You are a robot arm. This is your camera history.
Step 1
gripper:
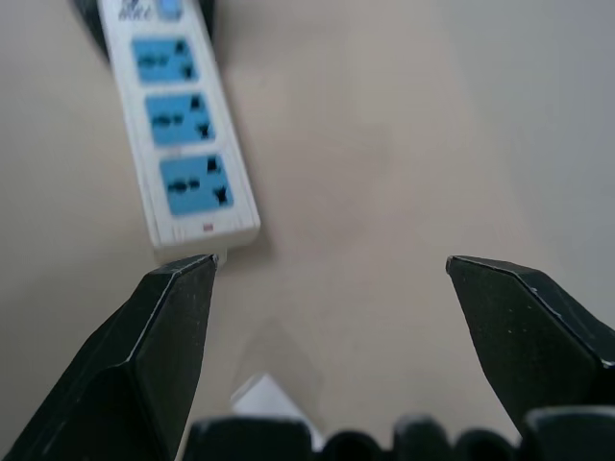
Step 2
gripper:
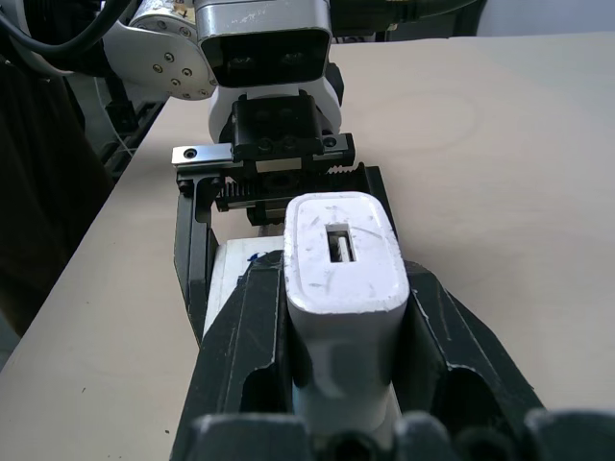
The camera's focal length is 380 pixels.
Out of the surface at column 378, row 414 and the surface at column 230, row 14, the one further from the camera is the surface at column 230, row 14.
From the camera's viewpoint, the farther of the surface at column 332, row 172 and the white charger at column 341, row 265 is the surface at column 332, row 172.
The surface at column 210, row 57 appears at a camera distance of 12.7 cm.
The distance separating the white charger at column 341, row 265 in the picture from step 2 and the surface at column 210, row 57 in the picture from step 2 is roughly 9.3 cm.
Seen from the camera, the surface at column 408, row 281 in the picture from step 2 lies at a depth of 7.7 cm.
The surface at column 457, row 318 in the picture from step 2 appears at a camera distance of 6.7 cm.
